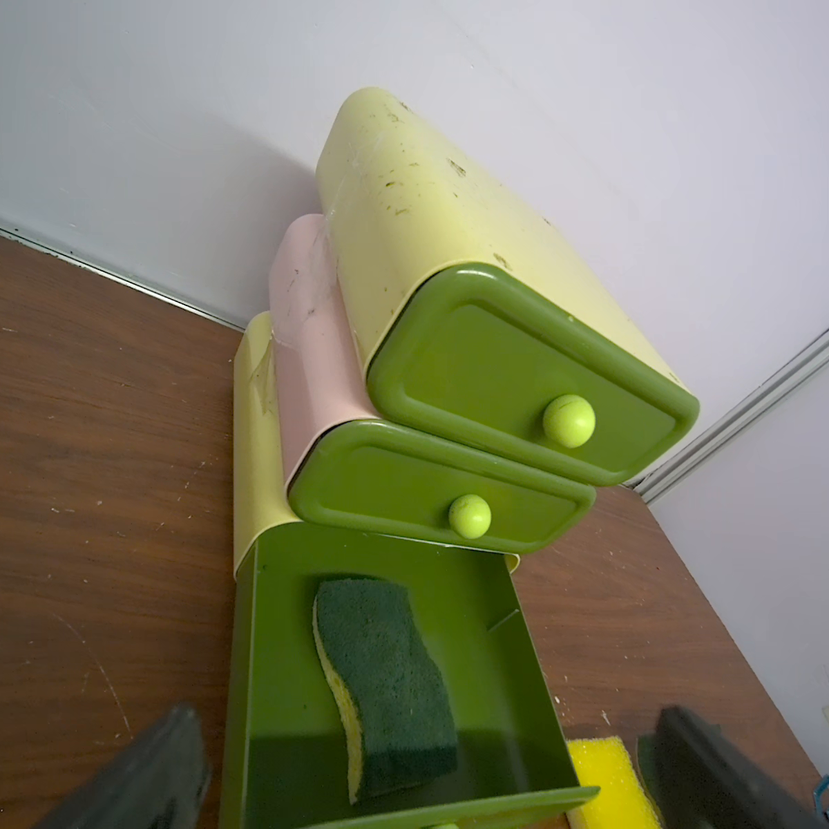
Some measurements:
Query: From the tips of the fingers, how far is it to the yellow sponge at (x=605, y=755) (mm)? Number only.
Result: 316
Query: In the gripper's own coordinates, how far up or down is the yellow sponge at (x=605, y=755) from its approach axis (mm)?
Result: 251 down
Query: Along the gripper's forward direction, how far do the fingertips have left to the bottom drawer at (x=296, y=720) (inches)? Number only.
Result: 3.7
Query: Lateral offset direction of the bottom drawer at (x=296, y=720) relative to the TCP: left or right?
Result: left
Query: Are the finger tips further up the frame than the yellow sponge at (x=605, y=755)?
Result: yes
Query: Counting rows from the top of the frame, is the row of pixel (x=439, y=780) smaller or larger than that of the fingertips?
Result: larger
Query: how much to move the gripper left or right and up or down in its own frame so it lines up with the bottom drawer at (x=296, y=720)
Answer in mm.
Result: 66 left, 146 down
